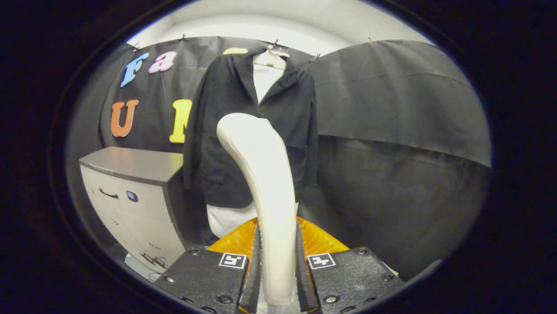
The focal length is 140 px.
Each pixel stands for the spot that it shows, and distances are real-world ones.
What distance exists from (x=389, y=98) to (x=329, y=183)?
23.11 inches

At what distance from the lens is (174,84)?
60.0cm

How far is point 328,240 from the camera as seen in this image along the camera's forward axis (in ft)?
0.277

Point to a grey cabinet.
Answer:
(135, 193)

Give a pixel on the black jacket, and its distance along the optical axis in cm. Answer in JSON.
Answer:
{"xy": [230, 95], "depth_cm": 37.1}

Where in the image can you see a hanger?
(270, 60)

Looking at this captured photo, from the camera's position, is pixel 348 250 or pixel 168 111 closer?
pixel 348 250

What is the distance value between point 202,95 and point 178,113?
1.611 ft

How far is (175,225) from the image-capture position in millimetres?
304

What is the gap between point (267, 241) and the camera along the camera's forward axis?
0.300 ft

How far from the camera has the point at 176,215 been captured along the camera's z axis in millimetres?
322

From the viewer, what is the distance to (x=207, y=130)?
36.3 centimetres

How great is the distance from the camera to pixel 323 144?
79.5 cm

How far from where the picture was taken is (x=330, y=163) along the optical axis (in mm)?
746

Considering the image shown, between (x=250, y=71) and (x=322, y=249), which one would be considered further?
(x=250, y=71)

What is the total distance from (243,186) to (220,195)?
0.260 feet

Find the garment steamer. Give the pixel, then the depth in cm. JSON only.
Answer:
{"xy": [264, 189], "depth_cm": 11.3}

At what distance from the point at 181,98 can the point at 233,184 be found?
2.382 feet

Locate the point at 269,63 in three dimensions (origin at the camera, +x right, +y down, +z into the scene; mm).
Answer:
(-36, -391, 413)

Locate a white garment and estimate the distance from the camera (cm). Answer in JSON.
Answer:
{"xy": [266, 80], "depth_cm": 41.5}

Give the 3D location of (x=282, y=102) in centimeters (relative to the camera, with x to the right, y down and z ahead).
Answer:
(1.1, -20.4, 43.8)

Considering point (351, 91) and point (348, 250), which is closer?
point (348, 250)
